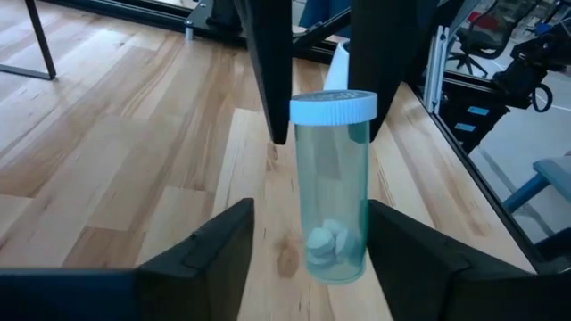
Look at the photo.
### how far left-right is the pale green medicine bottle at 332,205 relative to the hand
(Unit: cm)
Right 0.3 centimetres

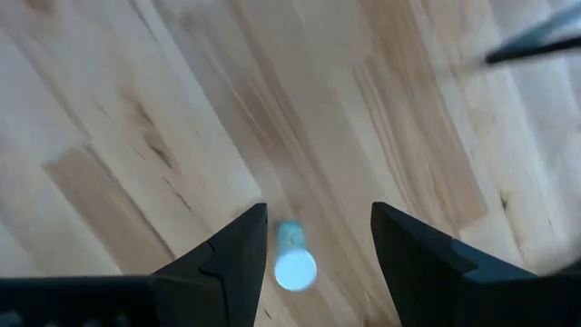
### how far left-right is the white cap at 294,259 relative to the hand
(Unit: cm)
Left 1.2 centimetres

